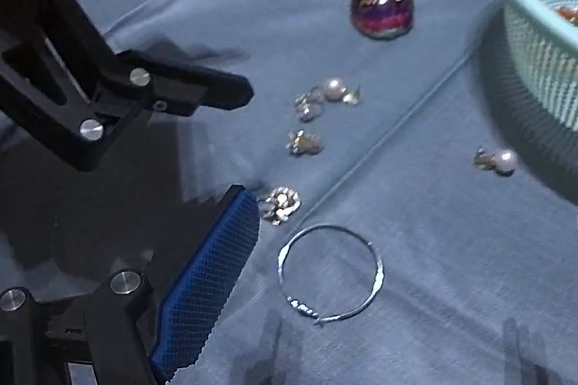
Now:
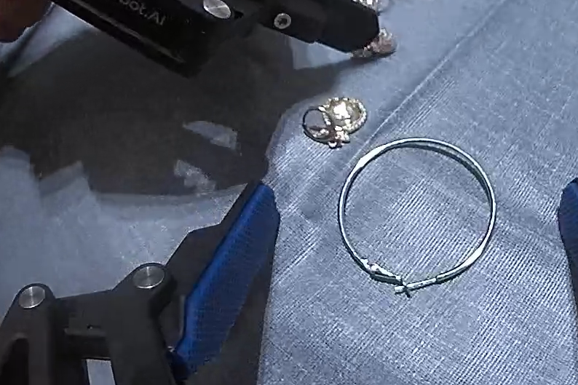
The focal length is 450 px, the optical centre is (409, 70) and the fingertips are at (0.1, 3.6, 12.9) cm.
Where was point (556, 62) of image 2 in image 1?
[444, 166]
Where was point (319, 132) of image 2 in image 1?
[266, 214]
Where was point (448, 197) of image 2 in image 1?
[351, 264]
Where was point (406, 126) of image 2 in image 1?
[326, 212]
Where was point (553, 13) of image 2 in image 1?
[450, 123]
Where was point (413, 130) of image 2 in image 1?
[331, 216]
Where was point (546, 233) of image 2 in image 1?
[416, 294]
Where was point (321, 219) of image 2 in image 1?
[267, 273]
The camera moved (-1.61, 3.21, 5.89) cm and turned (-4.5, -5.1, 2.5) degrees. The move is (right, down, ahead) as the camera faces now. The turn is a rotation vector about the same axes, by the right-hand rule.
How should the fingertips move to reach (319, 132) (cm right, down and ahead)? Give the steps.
Same point in image 1: (266, 214)
Lens distortion: too large to triangulate
Depth ≈ 13.7 cm
Right of the camera = (x − centre x) × depth / focal length = (319 − 409) × 13.7 / 450 = -2.7 cm
Down from the camera = (y − centre y) × depth / focal length = (132 − 70) × 13.7 / 450 = 1.9 cm
Offset = (right, down, depth) − fingertips = (-2.7, 1.9, 13.7) − (0.1, 3.6, 12.9) = (-2.8, -1.7, 0.8) cm
Is that point where the fingertips would close? maybe
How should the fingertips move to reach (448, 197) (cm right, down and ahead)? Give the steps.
Same point in image 1: (351, 264)
Lens distortion: too large to triangulate
Depth ≈ 12.3 cm
Right of the camera = (x − centre x) × depth / focal length = (448 − 409) × 12.3 / 450 = 1.1 cm
Down from the camera = (y − centre y) × depth / focal length = (197 − 70) × 12.3 / 450 = 3.5 cm
Offset = (right, down, depth) − fingertips = (1.1, 3.5, 12.3) − (0.1, 3.6, 12.9) = (1.0, -0.1, -0.6) cm
Is that point where the fingertips would close? yes
